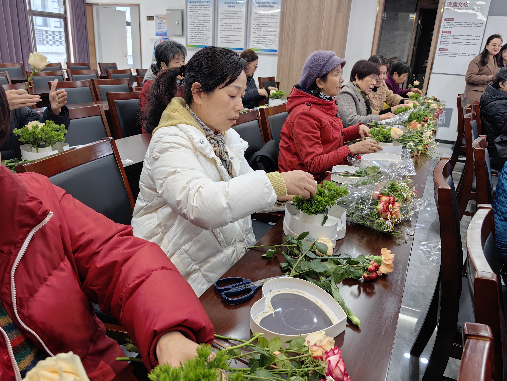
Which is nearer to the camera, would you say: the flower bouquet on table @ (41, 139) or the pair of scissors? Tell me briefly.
Going with the pair of scissors.

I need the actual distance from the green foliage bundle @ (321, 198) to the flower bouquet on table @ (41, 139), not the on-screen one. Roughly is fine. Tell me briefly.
approx 1.2 metres

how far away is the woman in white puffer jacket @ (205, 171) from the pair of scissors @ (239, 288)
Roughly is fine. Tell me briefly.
Just about 0.5 metres.

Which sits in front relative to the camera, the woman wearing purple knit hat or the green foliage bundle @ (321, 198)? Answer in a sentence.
It's the green foliage bundle.

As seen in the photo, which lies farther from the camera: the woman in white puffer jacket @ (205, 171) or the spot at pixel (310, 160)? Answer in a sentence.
The spot at pixel (310, 160) is more distant.

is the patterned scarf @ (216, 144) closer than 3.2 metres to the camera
Yes.

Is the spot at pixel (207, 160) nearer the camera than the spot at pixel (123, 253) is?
No.

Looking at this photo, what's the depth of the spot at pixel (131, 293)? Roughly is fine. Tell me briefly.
1.1 metres from the camera.

